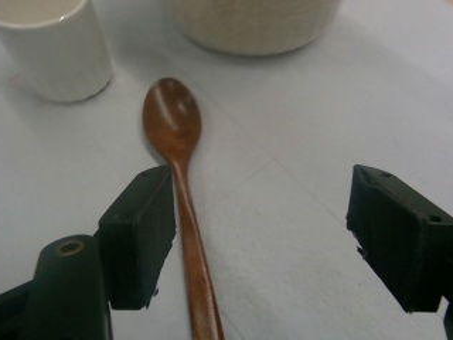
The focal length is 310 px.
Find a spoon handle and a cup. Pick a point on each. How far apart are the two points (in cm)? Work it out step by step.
Spoon handle: pixel (204, 315), depth ≈ 16.7 cm
Cup: pixel (247, 27), depth ≈ 22.9 cm
Difference across the image ≈ 18.7 cm
Depth difference = 22.9 − 16.7 = 6.2 cm
Total distance = √(difference across the image² + depth difference²) = √(18.7² + 6.2²) = 19.7 cm
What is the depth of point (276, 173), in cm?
21.7
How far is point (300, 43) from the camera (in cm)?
25.8
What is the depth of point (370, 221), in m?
0.09
